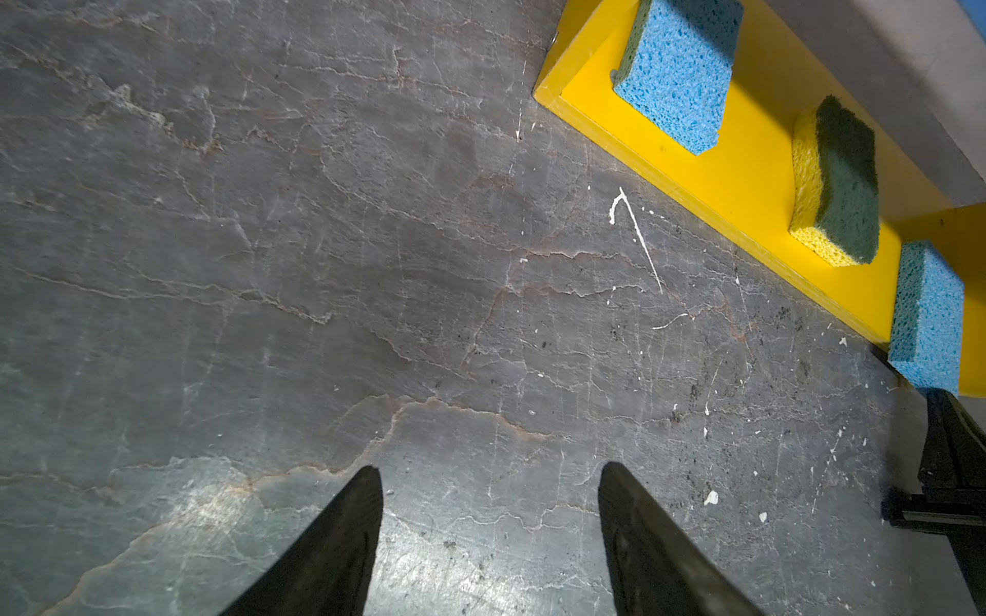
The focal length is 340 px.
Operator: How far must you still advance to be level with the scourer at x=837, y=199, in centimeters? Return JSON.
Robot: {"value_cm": 18.9}
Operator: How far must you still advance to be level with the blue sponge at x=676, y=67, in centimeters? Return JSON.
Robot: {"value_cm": 19.0}
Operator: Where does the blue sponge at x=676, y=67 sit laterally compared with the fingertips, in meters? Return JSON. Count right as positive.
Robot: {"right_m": 0.119}
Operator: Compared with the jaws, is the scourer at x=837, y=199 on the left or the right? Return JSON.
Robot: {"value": "right"}
